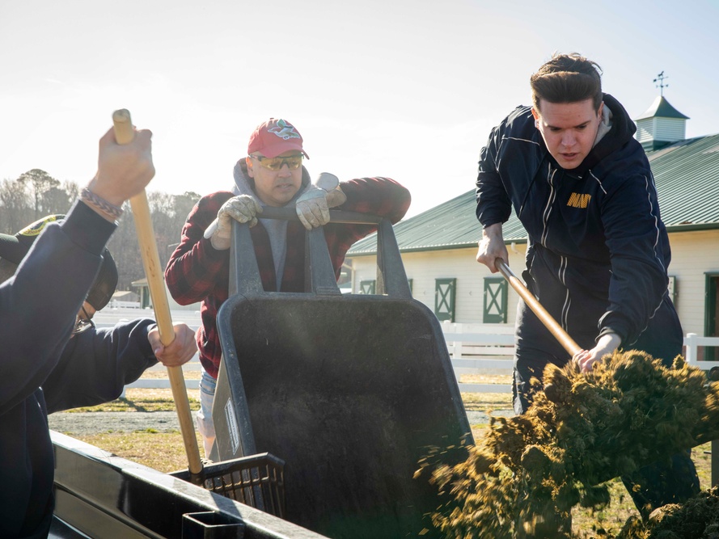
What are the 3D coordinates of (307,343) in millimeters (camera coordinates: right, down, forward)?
(-218, 313, 3100)

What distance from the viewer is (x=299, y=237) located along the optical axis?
331 centimetres

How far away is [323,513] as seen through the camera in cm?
294

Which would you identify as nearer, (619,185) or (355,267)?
(619,185)

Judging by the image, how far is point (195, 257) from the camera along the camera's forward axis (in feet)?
10.3

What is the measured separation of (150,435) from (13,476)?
17.8 ft

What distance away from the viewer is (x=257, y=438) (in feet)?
9.97

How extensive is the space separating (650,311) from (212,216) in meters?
1.90

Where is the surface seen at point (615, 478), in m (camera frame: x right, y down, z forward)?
(0.72, 0.59, 2.07)

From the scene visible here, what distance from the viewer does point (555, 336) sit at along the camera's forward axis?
2.92 meters

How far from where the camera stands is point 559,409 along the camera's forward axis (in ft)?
6.62

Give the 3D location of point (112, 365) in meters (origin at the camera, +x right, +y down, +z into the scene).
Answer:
(-0.81, 0.32, 2.42)

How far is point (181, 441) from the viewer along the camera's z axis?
21.9 feet

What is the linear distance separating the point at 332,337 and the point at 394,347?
28 centimetres

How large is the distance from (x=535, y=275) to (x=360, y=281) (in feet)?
66.3

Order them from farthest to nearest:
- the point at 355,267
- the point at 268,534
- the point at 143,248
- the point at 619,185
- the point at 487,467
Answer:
the point at 355,267 > the point at 619,185 > the point at 487,467 > the point at 143,248 > the point at 268,534

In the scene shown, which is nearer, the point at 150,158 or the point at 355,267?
the point at 150,158

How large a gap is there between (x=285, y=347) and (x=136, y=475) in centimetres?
140

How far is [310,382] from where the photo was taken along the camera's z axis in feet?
10.4

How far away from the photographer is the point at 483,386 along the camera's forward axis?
10.8 meters

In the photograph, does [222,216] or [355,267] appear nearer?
[222,216]

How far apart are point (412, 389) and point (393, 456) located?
0.29 meters

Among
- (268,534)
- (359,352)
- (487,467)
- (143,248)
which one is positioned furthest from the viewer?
(359,352)
